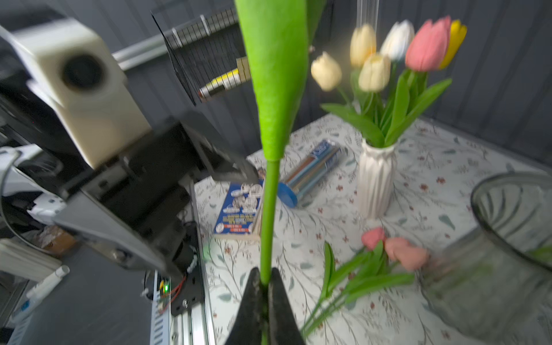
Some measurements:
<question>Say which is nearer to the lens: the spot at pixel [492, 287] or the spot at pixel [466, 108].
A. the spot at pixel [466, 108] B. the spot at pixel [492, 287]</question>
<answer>B</answer>
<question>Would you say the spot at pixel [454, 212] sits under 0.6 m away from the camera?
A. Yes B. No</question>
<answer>A</answer>
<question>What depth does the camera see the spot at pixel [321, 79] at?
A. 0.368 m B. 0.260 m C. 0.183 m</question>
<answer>B</answer>
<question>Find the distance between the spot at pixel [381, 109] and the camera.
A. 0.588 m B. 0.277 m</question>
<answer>B</answer>
